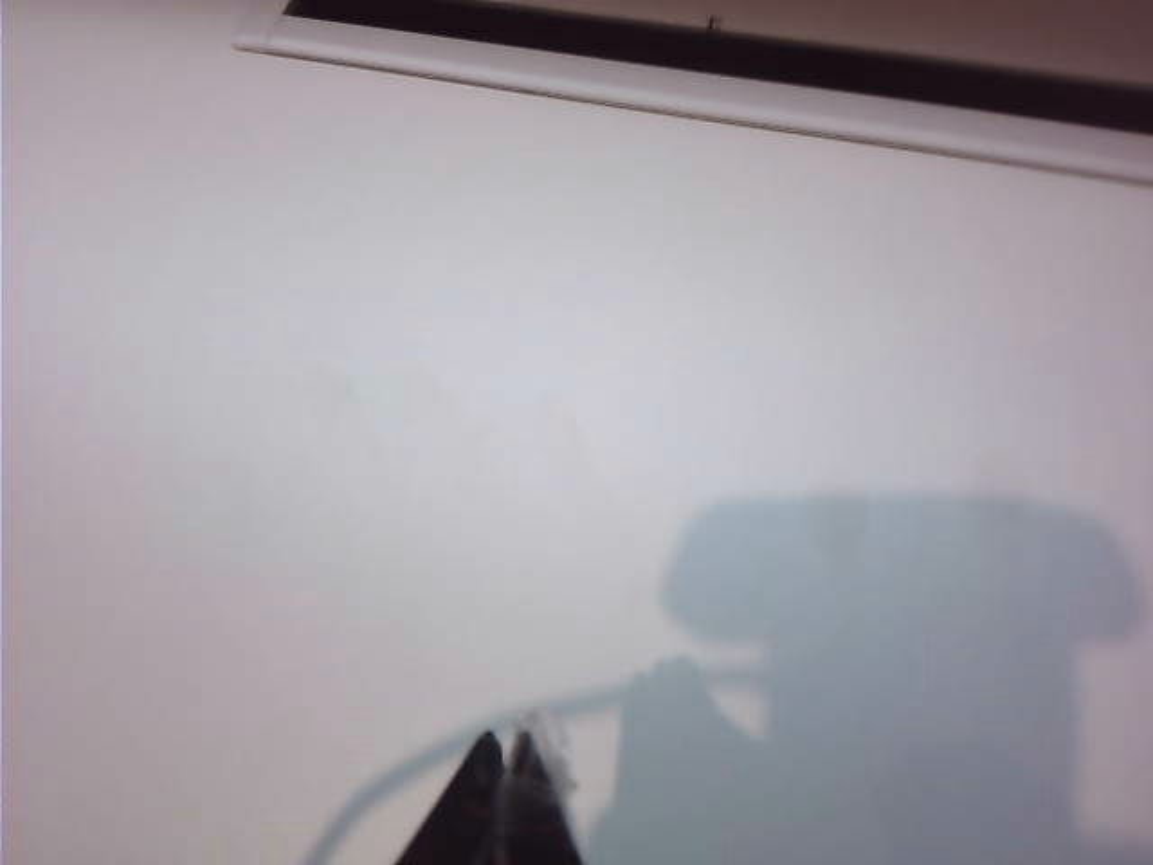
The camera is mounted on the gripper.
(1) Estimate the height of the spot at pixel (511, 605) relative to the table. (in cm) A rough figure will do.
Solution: 0 centimetres.
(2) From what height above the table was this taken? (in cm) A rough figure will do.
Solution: 16 centimetres.
